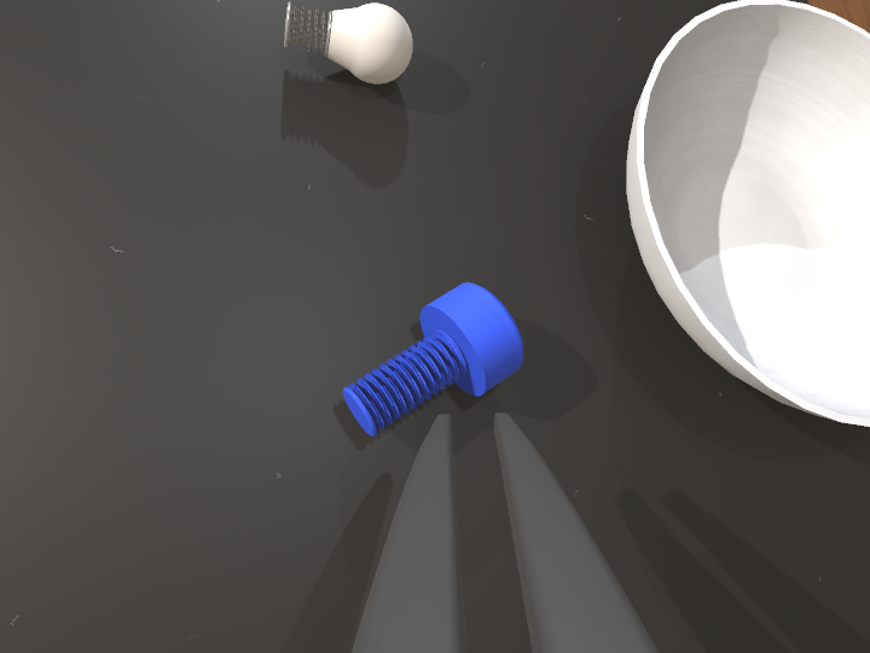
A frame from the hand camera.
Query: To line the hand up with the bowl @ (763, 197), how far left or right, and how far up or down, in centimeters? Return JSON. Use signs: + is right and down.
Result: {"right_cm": 15.4, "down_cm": -2.3}
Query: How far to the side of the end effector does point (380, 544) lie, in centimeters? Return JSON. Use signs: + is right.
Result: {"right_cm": -2.9}
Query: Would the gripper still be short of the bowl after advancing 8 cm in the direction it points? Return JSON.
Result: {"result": true}
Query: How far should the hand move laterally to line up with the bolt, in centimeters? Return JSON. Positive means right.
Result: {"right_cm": -0.6}
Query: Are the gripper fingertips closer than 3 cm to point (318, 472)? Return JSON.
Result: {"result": false}
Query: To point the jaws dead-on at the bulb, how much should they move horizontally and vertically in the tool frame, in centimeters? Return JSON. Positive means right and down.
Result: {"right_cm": -3.9, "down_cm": -9.3}
